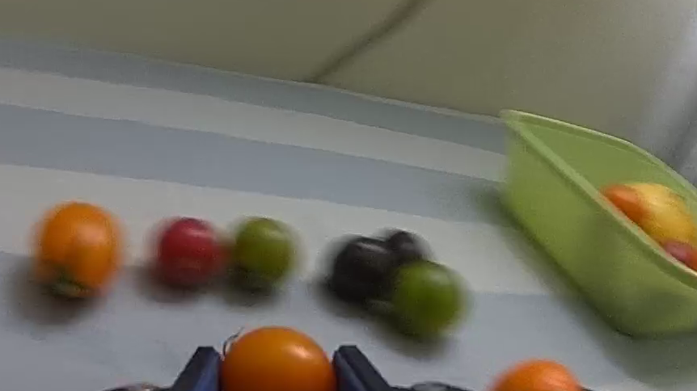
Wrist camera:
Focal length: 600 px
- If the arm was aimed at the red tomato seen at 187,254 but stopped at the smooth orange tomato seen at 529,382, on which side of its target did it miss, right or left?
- Right.
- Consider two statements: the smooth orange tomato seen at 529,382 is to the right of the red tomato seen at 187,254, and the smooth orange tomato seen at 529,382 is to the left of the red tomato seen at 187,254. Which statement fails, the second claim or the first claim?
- The second claim.
